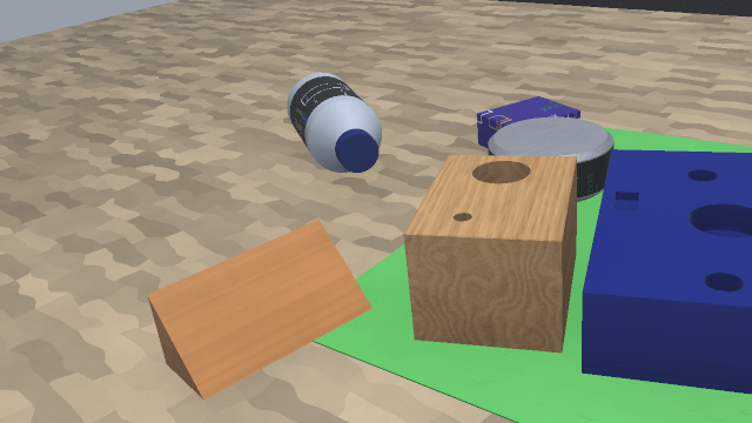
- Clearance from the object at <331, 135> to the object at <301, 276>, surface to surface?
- Around 12.7cm.
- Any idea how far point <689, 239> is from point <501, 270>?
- Around 9.2cm.
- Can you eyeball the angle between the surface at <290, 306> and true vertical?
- Around 44 deg.
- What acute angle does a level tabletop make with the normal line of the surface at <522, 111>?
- Around 90 deg.
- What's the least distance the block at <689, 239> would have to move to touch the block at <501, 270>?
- Around 1.0cm.
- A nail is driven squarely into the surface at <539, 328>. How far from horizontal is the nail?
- Around 0 deg.
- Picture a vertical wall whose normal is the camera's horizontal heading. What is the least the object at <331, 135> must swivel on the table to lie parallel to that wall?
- Around 74 deg.
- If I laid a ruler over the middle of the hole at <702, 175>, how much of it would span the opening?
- Around 1.6cm.
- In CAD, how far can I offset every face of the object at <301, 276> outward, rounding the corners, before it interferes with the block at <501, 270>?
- Around 3.0cm.
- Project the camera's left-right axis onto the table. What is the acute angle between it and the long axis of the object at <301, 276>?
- Around 39 deg.
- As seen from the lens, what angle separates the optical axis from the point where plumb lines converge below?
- Around 65 deg.
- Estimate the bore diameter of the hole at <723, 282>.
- Around 1.6cm.
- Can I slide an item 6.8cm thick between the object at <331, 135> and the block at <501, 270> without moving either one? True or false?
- True.
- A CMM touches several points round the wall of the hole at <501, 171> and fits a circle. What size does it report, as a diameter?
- Around 3.1cm.
